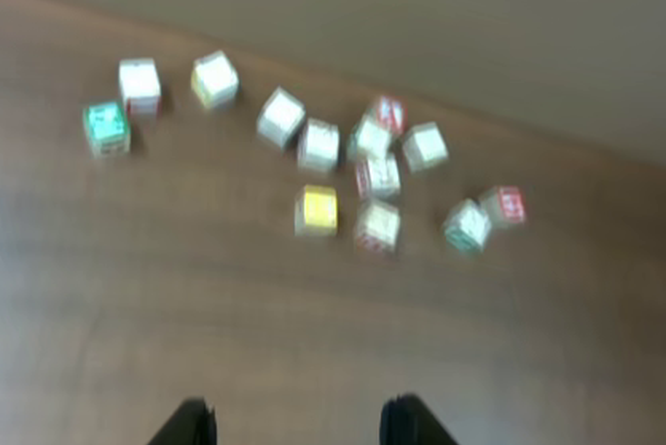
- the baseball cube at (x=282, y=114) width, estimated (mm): 36
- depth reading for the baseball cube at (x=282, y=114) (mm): 467
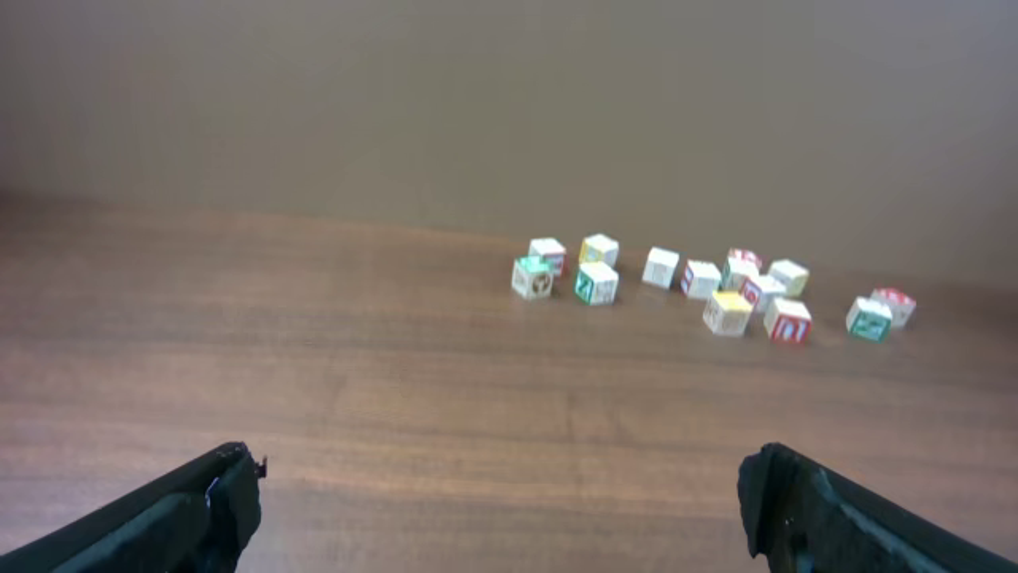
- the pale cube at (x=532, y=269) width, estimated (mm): 39
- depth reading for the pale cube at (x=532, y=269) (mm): 496
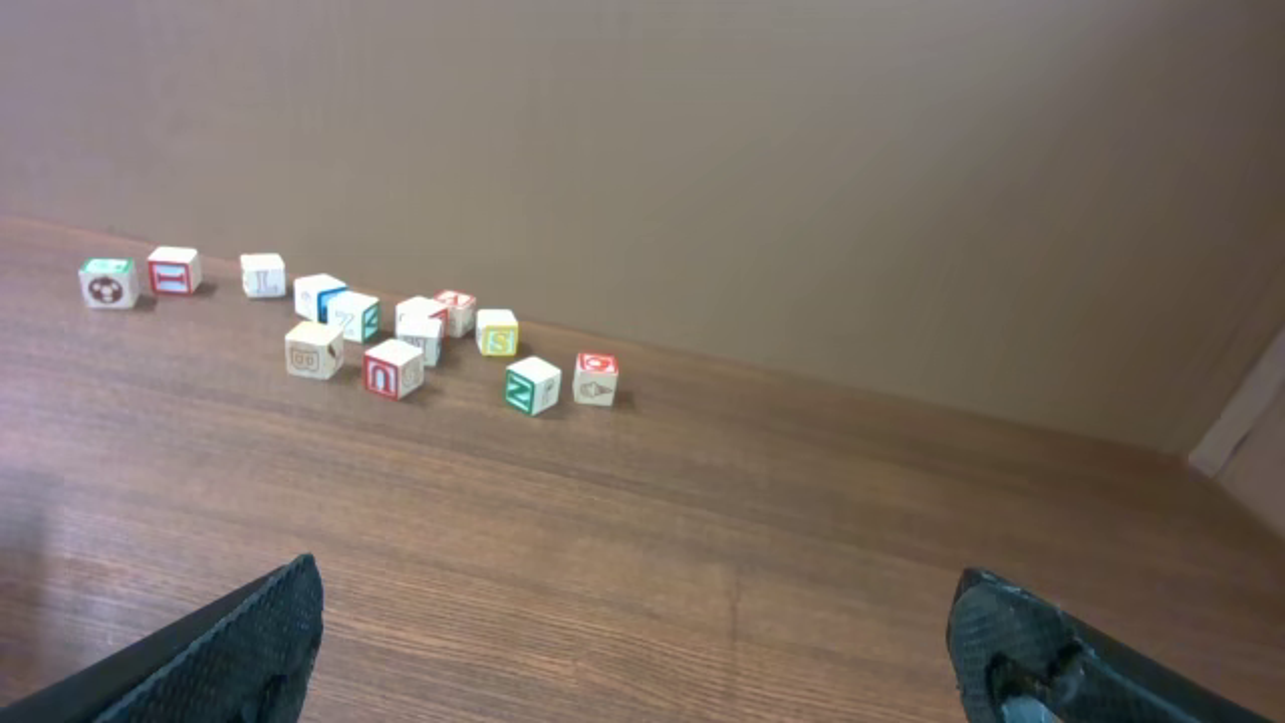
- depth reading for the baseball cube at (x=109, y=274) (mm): 491
